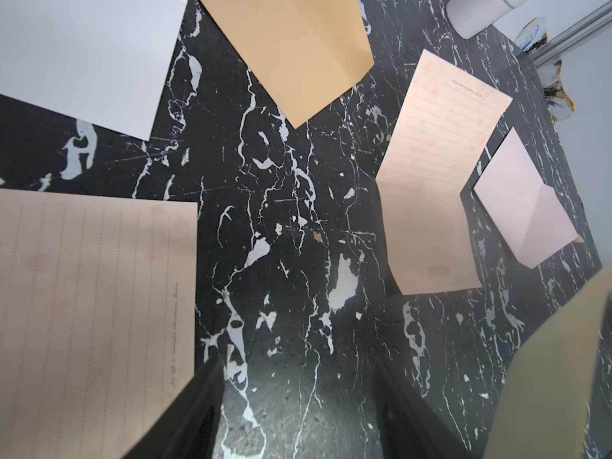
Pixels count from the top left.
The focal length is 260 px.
What is the distance between the camera and the surface at (150, 306) in centimeters? Answer in a sentence.
It's 13.6 centimetres away.
How far does the surface at (165, 315) lie from the point of view of this shot in centimeters? Tell me briefly.
13.8 centimetres.
Compare the depth of the surface at (380, 74) and the surface at (82, 329); which is closer to the camera? Tell me briefly.
Going with the surface at (82, 329).
Tell me how far into the scene the surface at (17, 189) sits, measured from the camera. I need it in centimeters. Answer in a sentence.
It's about 12.0 centimetres away.
Let me know the depth of the surface at (489, 202). I need it in centimeters. Tell me briefly.
About 34.4 centimetres from the camera.
Can you estimate how far the surface at (82, 329) is from the surface at (421, 231) in centimeters? Answer in a sentence.
That's roughly 26.6 centimetres.
Along the viewing direction, how far away is the surface at (421, 231) in centimeters? Tell me briefly.
Close to 26.0 centimetres.
